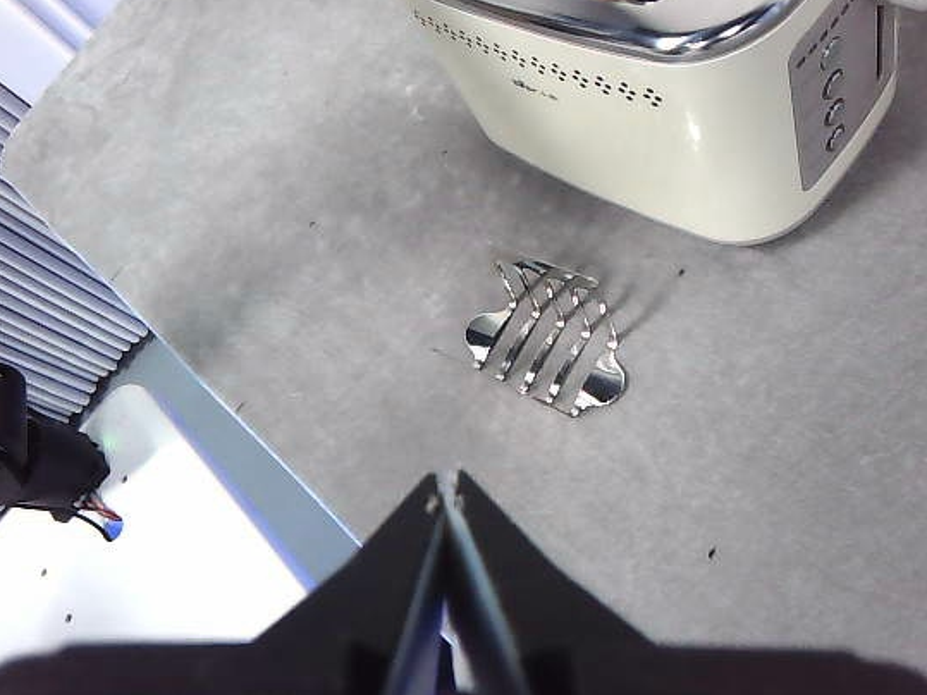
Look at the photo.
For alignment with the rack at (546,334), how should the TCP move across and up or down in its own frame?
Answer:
6.3cm right; 10.1cm down.
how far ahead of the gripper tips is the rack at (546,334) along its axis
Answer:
35.7cm.
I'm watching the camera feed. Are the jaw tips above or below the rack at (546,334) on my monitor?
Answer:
Below.
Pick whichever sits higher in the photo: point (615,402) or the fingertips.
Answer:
Point (615,402).
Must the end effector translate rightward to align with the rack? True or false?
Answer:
True.
